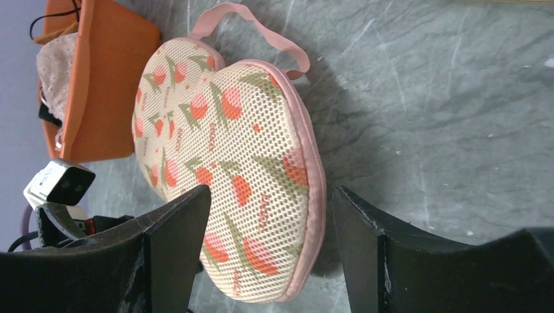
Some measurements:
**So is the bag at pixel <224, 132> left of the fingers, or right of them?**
left

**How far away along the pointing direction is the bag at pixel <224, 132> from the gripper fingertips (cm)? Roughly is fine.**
approximately 6 cm

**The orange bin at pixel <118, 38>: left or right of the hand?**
left

